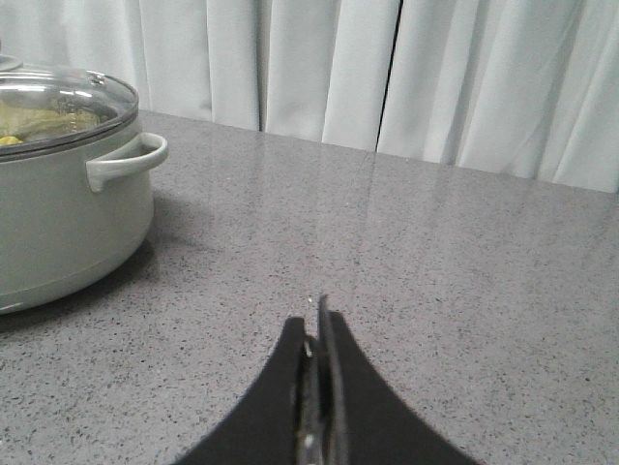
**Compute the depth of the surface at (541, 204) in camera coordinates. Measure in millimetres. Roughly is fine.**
644

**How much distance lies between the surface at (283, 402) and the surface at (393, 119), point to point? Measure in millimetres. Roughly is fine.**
702

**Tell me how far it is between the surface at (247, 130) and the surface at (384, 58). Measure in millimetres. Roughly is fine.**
254

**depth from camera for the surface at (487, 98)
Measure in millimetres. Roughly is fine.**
684

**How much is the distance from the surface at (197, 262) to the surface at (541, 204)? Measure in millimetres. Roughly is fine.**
462

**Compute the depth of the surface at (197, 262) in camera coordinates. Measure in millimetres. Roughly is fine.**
459

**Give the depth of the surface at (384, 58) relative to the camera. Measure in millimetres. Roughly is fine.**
701

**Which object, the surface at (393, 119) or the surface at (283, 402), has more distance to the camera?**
surface at (393, 119)

